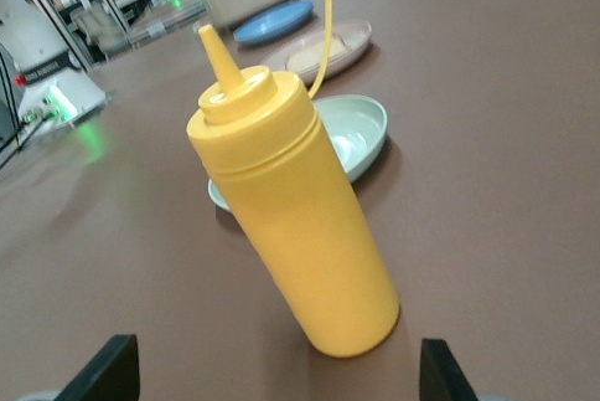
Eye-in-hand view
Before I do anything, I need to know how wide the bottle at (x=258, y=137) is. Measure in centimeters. ~6.0 cm
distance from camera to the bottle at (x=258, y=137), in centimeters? ~21.0 cm
